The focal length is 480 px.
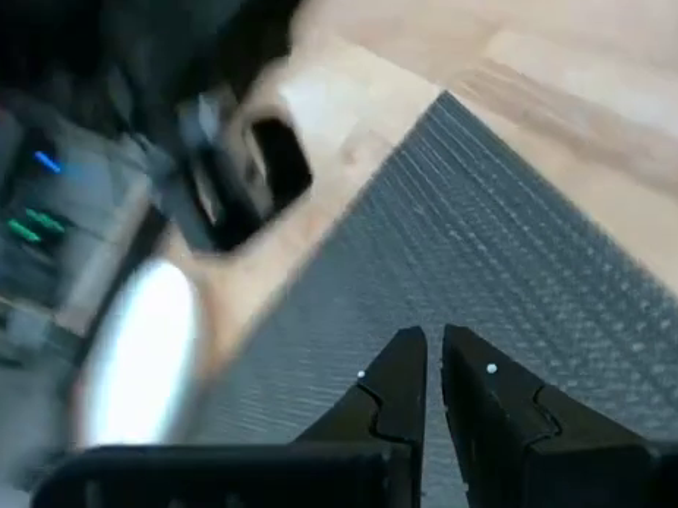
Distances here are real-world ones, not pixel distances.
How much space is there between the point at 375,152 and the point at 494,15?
0.371 feet

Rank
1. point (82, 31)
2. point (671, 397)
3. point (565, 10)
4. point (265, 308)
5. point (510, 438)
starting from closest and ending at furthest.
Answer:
point (510, 438) < point (82, 31) < point (671, 397) < point (565, 10) < point (265, 308)

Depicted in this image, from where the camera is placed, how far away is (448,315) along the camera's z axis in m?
0.241

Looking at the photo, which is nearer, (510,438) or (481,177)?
(510,438)

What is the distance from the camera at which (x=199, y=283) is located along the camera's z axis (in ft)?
1.547

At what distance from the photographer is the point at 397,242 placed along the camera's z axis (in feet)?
0.935

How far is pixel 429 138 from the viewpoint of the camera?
29.1 cm

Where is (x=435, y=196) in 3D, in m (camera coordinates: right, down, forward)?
(0.057, -0.033, 0.273)

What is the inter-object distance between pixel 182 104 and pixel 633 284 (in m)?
0.173

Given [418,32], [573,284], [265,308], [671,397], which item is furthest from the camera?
[265,308]

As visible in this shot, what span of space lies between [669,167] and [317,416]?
9.02 inches

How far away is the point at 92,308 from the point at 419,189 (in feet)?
1.772

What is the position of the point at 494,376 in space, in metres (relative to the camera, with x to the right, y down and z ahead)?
(0.025, 0.020, 0.075)

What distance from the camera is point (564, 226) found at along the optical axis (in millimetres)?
207

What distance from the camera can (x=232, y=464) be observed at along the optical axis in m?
0.035

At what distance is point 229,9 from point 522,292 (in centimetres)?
16.7

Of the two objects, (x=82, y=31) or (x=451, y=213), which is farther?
(x=451, y=213)

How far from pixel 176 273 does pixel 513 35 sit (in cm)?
35.4

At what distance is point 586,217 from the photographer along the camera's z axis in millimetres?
200

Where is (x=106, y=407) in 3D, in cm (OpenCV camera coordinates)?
(-23.5, 15.7, 50.4)

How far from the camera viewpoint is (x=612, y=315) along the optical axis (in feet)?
0.590

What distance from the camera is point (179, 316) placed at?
0.443m

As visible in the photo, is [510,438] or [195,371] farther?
[195,371]
